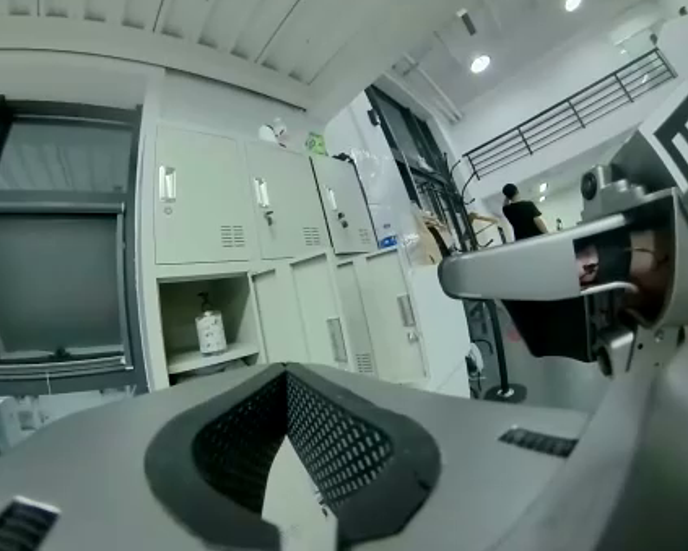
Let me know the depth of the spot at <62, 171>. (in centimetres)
The camera is 72cm from the spot at <62, 171>.
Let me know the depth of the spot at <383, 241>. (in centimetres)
The camera is 112cm from the spot at <383, 241>.
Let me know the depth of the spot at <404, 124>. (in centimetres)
The camera is 429cm from the spot at <404, 124>.
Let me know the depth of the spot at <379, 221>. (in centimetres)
The camera is 113cm from the spot at <379, 221>.
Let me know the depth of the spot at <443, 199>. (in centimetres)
The camera is 436cm from the spot at <443, 199>.
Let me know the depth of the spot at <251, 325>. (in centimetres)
The camera is 69cm from the spot at <251, 325>.
